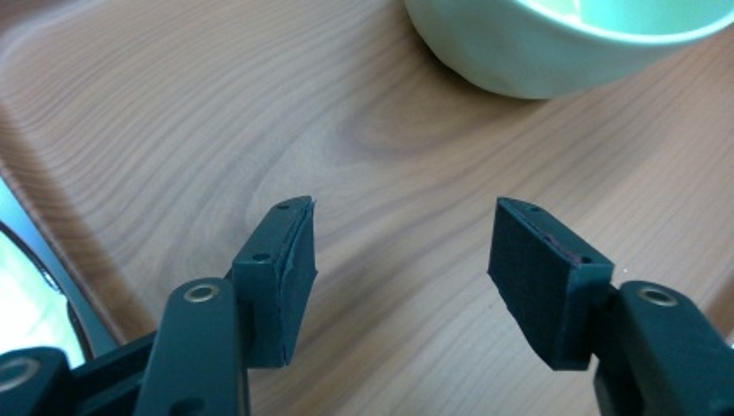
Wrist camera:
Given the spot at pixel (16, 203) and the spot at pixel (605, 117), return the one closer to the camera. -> the spot at pixel (16, 203)
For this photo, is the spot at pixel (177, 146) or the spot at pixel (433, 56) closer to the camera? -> the spot at pixel (177, 146)
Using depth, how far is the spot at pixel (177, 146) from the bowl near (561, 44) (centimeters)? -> approximately 13.0 centimeters
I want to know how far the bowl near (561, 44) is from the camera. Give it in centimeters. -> approximately 10.3 centimeters
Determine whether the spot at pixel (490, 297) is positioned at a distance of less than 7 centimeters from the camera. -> no
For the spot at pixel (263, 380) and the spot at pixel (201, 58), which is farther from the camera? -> the spot at pixel (201, 58)
